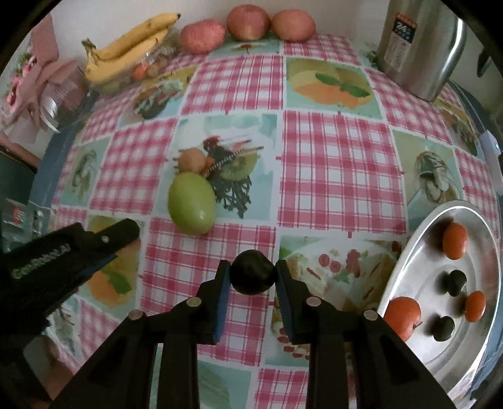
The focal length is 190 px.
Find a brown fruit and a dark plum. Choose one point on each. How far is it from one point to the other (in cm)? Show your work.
Brown fruit: pixel (190, 160), depth ≈ 16.0 cm
Dark plum: pixel (253, 272), depth ≈ 11.0 cm
Gap in the image plane ≈ 9.9 cm
Depth gap = 16.0 − 11.0 = 5.0 cm
Distance = √(gap in the image plane² + depth gap²) = √(9.9² + 5.0²) = 11.1 cm
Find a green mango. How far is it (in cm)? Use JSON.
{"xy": [191, 207], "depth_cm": 13.4}
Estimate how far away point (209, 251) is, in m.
0.159
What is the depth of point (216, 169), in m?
0.176
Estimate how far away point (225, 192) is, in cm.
16.9
